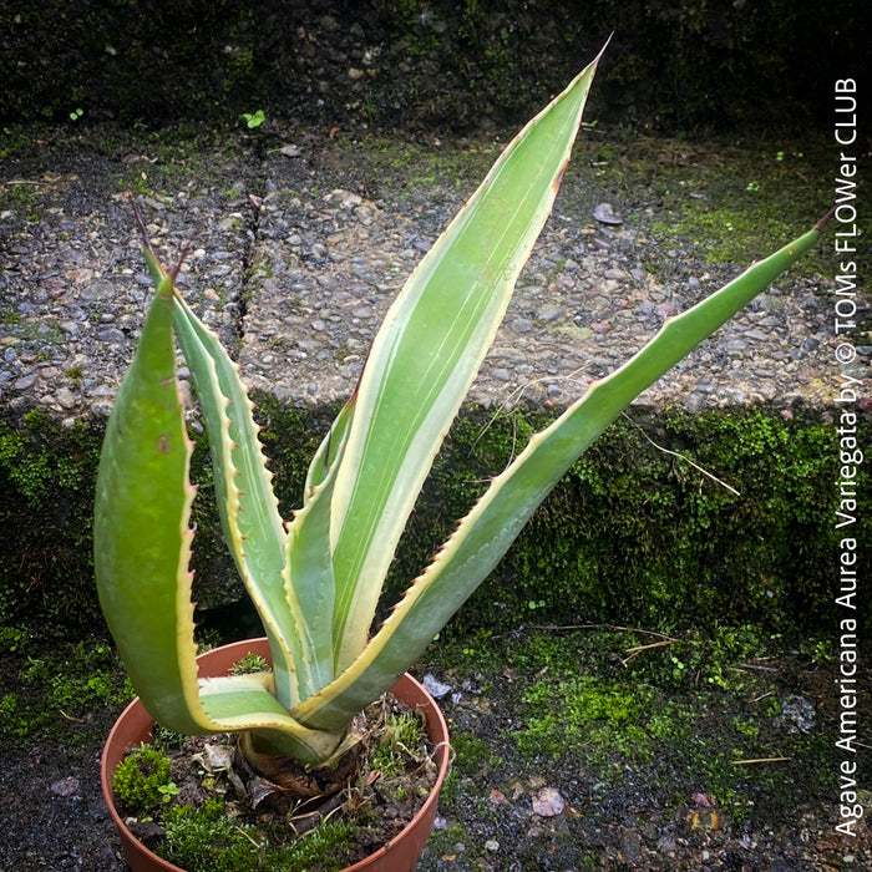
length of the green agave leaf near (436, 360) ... 0.28m
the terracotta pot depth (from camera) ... 0.65m
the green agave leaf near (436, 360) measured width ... 0.04m
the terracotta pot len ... 0.15m
